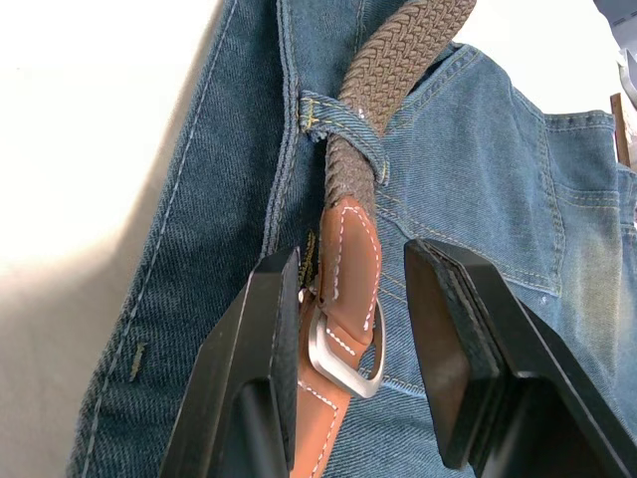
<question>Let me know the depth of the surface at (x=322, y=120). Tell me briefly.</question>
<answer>Looks like 12.4 centimetres.</answer>
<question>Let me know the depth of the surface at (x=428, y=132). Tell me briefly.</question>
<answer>Looks like 19.3 centimetres.</answer>
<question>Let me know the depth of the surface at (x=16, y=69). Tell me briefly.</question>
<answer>Looks like 9.5 centimetres.</answer>
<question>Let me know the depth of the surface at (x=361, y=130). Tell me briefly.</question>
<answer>Looks like 12.9 centimetres.</answer>
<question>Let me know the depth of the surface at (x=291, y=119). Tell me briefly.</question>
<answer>Looks like 12.4 centimetres.</answer>
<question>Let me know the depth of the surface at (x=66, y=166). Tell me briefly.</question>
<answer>Looks like 9.8 centimetres.</answer>
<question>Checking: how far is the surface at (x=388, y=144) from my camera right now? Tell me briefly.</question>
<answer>I'd estimate 16.8 centimetres.</answer>
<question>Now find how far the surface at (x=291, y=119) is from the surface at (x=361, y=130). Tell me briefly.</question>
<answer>2.4 centimetres</answer>
